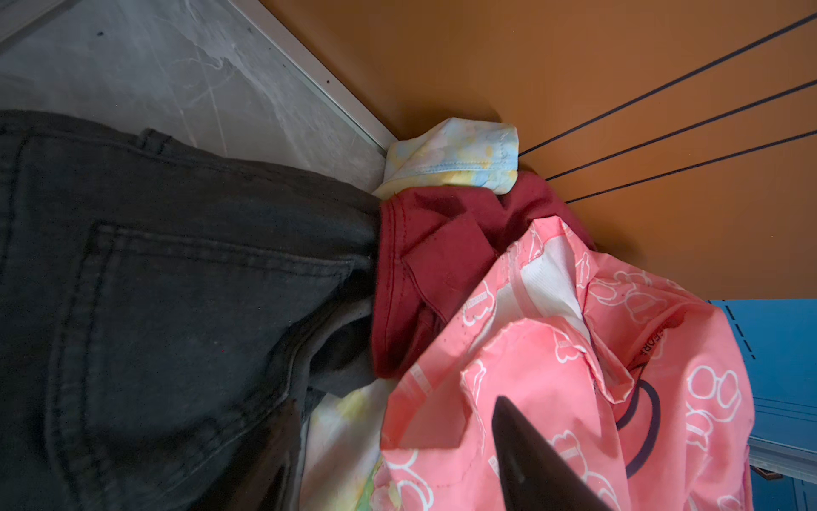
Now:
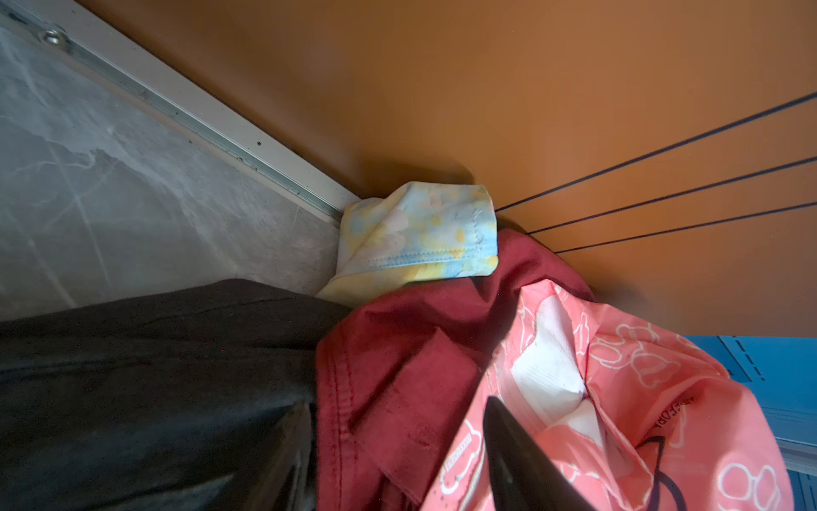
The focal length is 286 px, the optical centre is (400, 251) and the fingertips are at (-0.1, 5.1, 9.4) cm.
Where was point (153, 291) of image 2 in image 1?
[257, 161]
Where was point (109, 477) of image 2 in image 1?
[256, 232]
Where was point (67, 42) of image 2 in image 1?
out of view
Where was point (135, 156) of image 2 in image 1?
[247, 68]
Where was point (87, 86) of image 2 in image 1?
[220, 11]
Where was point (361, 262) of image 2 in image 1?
[408, 169]
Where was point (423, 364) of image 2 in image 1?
[455, 229]
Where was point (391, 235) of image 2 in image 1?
[433, 151]
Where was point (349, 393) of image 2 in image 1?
[403, 232]
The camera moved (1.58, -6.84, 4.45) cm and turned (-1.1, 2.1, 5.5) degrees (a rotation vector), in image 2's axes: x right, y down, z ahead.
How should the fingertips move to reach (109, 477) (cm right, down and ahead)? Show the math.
In image 1: (256, 232)
Lens distortion: small
Without the rotation = (256, 232) rotated by (1.1, -2.1, -5.5) degrees = (241, 241)
Parallax in y = 241 - 477 = -236 px
Pixels from centre = 241 - 251 = -10 px
Depth = (focal length * move down - pixels from centre * move ahead) / parallax = (286 * (-6.84) - (-10) * 4.45) / (-236) = (-1956.24 - (-44.5)) / (-236) = -1911.74 / (-236) = 8.1 cm
Right of the camera ≈ -8.3 cm
Down from the camera ≈ 6.1 cm
From the fingertips = (right, down, depth) - fingertips = (-8.3, 6.1, 8.1) - (-0.1, 5.1, 9.4) = (-8.2, 1.0, -1.3) cm
Between the fingers? no
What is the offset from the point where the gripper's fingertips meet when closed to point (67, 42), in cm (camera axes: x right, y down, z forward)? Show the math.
In image 1: out of view, so can't triangulate
Depth ≈ 16.2 cm
Right of the camera ≈ -18.9 cm
Down from the camera ≈ -11.1 cm
From the fingertips = (right, down, depth) - fingertips = (-18.9, -11.1, 16.2) - (-0.1, 5.1, 9.4) = (-18.8, -16.2, 6.8) cm
Between the fingers? no
